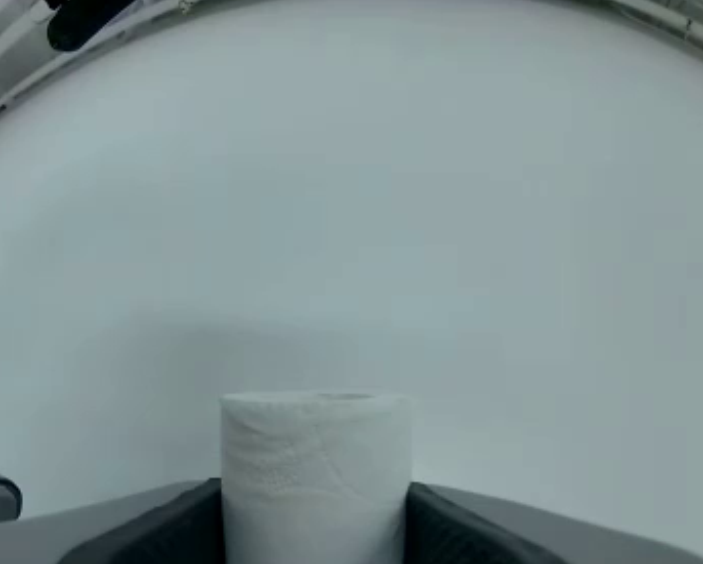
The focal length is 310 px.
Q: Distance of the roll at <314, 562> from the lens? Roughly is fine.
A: 0.07 meters.
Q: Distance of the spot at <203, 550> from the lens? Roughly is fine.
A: 0.06 meters.
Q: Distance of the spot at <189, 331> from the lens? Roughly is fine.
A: 0.26 meters.
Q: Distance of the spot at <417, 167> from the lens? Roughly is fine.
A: 0.34 meters.
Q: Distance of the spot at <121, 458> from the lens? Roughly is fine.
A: 0.20 meters.
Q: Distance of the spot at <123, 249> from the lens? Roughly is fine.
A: 0.32 meters.
